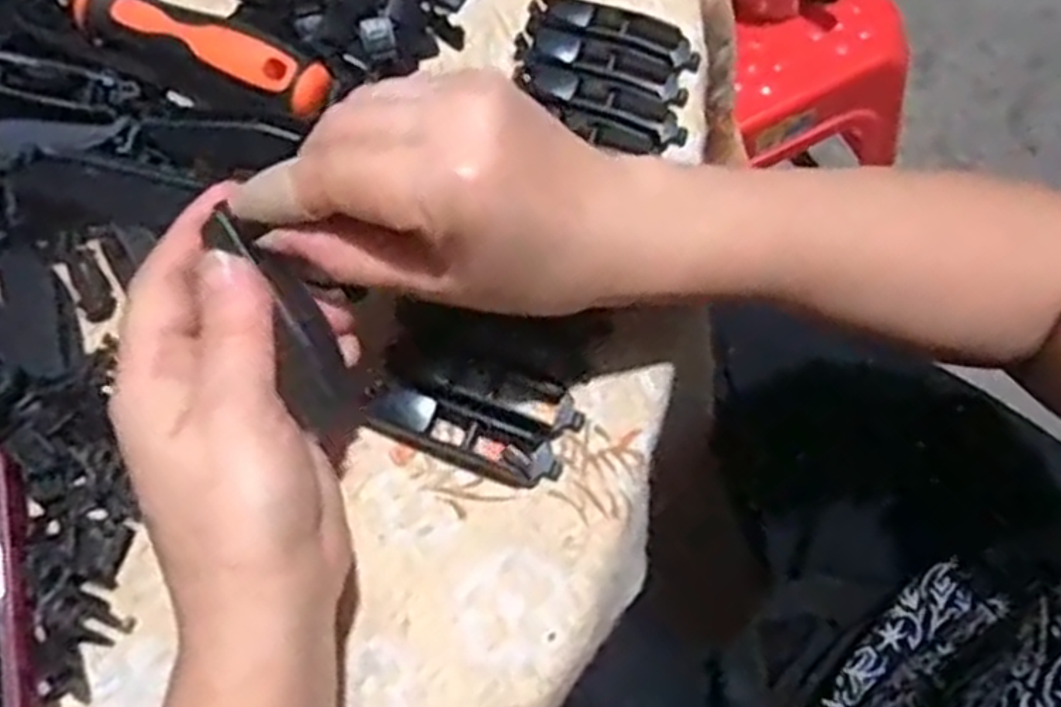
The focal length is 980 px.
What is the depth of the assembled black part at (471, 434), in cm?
36.4
